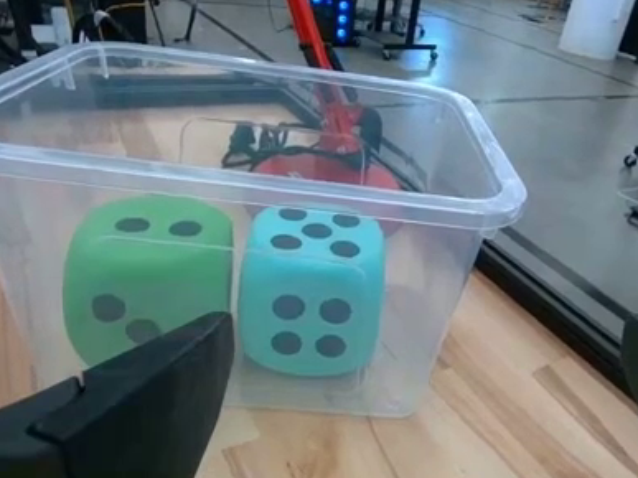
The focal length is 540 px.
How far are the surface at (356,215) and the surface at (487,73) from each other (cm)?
My estimate is 495.0 centimeters.
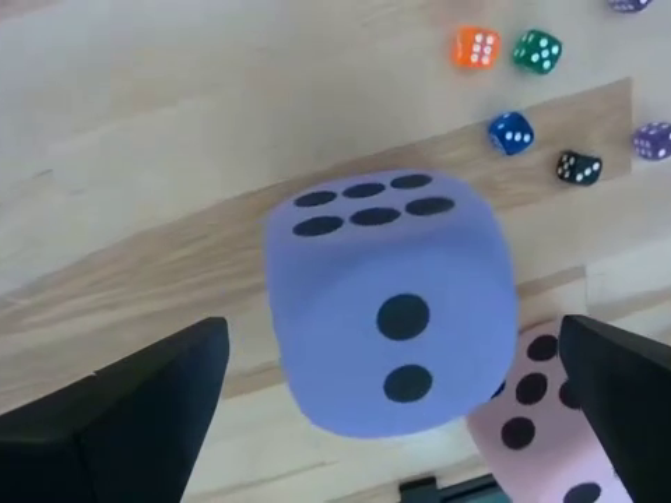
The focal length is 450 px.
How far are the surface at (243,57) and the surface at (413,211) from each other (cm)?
My estimate is 9.2 centimeters.
